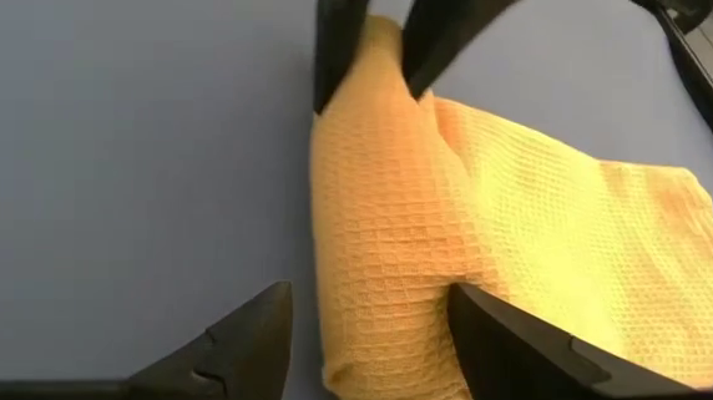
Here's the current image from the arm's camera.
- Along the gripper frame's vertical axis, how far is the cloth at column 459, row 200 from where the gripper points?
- 0.022 metres up
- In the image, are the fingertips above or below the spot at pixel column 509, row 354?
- above
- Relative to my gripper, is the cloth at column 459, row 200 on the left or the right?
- right
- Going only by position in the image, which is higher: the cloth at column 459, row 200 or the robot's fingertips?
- the cloth at column 459, row 200
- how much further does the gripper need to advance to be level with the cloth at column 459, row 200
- 0.014 metres
